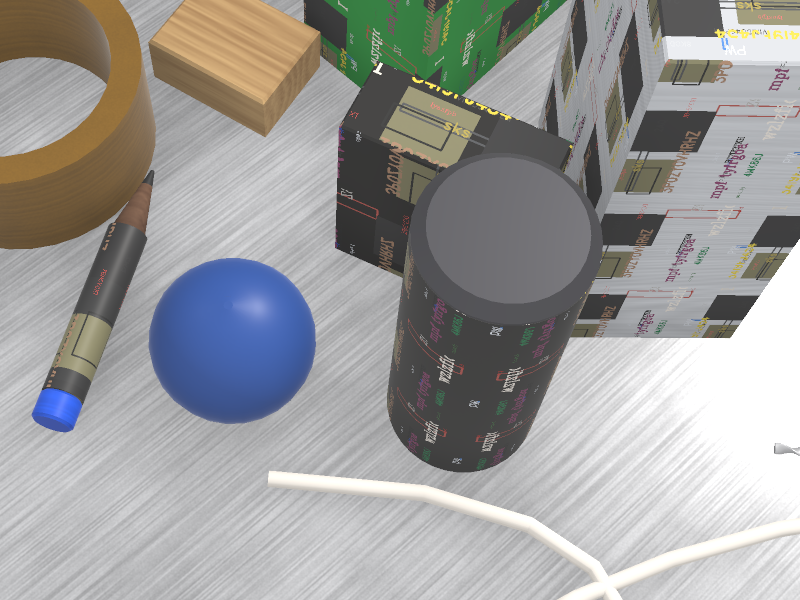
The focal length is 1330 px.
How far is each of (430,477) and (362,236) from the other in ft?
0.298

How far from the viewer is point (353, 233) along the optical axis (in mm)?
488

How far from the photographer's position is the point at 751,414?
48.6 cm

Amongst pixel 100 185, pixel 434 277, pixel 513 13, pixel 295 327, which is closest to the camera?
pixel 434 277

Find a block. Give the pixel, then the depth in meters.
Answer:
(236, 58), 0.510 meters

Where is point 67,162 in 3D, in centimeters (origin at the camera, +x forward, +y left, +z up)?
(46.0, 11.5, 4.7)

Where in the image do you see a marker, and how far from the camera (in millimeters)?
(94, 315), 472 millimeters

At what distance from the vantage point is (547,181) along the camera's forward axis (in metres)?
0.368

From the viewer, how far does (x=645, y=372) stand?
0.491 meters

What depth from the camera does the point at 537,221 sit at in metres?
0.362

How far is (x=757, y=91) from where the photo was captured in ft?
1.151

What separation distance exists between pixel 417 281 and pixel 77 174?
0.529 feet

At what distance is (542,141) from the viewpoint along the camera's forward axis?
430 mm

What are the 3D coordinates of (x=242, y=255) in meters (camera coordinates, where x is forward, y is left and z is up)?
(0.502, 0.059, 0.017)

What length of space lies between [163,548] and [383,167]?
0.489 ft

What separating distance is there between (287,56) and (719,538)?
0.239 meters

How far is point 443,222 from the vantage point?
1.181 feet

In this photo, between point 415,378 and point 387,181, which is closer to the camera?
point 415,378

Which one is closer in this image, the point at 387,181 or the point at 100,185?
the point at 387,181
